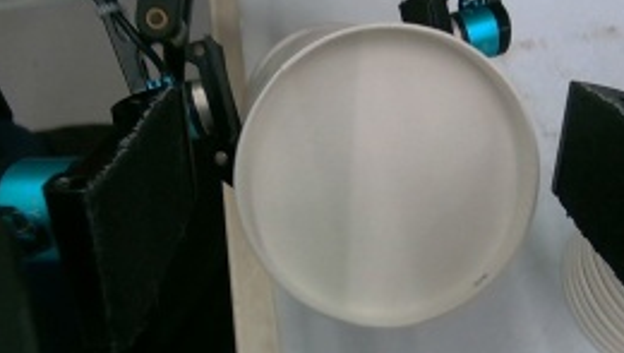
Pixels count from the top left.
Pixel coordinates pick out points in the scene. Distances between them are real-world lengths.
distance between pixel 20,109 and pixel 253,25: 1026 mm
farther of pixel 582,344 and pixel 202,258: Pixel 202,258
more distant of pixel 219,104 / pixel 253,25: Pixel 253,25
